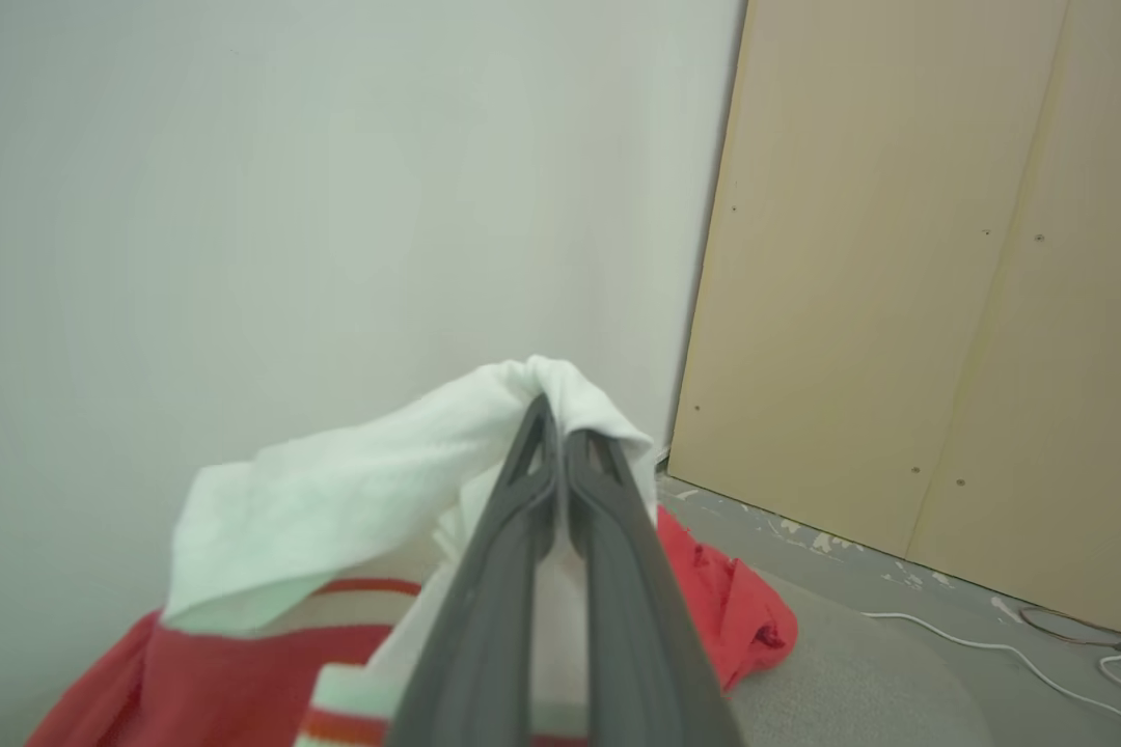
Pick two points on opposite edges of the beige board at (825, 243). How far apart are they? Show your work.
Physical size ≈ 56.6 cm
Endpoints: (712, 218), (990, 280)
Size in pixels = √((990 - 712)² + (280 - 218)²) = 285 px
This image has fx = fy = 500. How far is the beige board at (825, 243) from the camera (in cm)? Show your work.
Distance = focal length × physical size / size in pixels = 500 × 56.6 / 285 = 99.3 cm
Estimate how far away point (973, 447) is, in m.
0.985
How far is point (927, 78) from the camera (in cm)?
92.9
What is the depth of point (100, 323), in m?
0.379
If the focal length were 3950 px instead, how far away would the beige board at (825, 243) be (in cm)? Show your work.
Distance = focal length × physical size / size in pixels = 3950 × 56.6 / 285 = 784.5 cm
